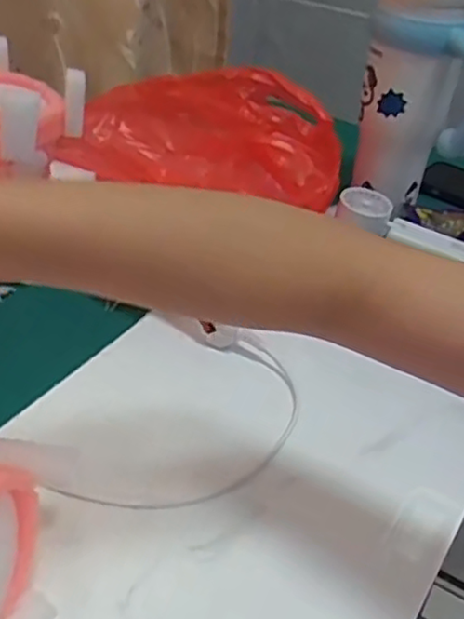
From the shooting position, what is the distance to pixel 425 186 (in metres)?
0.817

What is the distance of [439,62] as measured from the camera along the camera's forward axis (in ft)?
2.093

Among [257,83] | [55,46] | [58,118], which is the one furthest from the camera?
[55,46]

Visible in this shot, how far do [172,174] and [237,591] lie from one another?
1.468 ft

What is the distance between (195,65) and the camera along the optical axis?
114.1cm

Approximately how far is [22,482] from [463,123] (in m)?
0.523

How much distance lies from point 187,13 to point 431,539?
0.920 metres

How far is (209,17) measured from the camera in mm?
1073

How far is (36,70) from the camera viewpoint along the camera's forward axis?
95.7 centimetres

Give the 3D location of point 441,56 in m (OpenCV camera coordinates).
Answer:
(0.193, -0.232, 0.634)

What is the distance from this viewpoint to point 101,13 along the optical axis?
2.987 ft

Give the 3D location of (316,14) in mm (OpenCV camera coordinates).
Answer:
(160, -556, 1307)

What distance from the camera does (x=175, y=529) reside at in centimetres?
41.6

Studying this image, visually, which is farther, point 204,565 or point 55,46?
point 55,46

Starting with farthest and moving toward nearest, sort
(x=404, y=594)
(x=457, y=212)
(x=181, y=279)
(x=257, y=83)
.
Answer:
(x=457, y=212) > (x=257, y=83) > (x=404, y=594) > (x=181, y=279)

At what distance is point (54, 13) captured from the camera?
0.904m

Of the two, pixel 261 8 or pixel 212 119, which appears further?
pixel 261 8

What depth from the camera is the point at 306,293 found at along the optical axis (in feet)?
0.953

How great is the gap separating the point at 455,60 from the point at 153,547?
1.661 feet

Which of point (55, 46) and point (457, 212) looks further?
point (55, 46)

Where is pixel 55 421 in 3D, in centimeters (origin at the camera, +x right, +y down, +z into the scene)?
(-12.4, 7.8, 46.5)

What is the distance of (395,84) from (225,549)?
18.75 inches

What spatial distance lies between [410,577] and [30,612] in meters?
0.226
